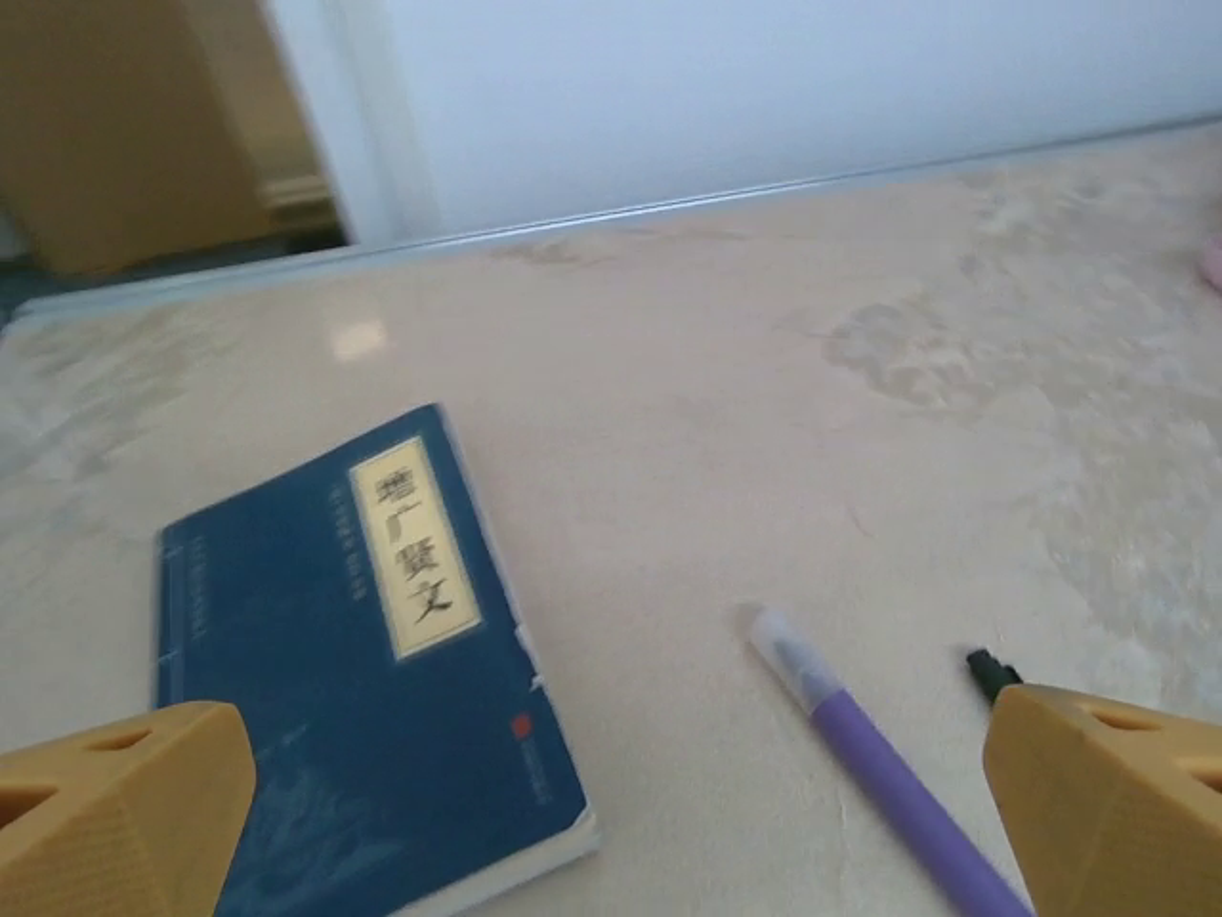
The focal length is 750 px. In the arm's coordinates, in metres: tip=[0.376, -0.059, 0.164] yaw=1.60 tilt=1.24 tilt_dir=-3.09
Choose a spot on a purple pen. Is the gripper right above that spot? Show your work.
Purple pen: pixel (965, 877)
Spot straight below the gripper: below the picture
Offset right in the picture ≈ 0.084 m
Offset up in the picture ≈ 0.021 m
Picture right, in the arm's axes = (cos(yaw), sin(yaw)) = (cos(1.60), sin(1.60)) = (-0.029, 1.000)
Picture up, in the arm's axes = (-sin(yaw), cos(yaw)) = (-1.000, -0.029)
Move = offset right × picture right + offset up × picture up = 0.084 × (-0.029, 1.000) + 0.021 × (-1.000, -0.029) = (-0.023, 0.083) m
New position = tip + move = (0.376, -0.059) + (-0.023, 0.083) = (0.353, 0.024) m
Length of the move = √((-0.023)² + 0.083²) = 0.086 m
Lined up (within 0.02 m)? 0.086 ≥ 0.02, so no
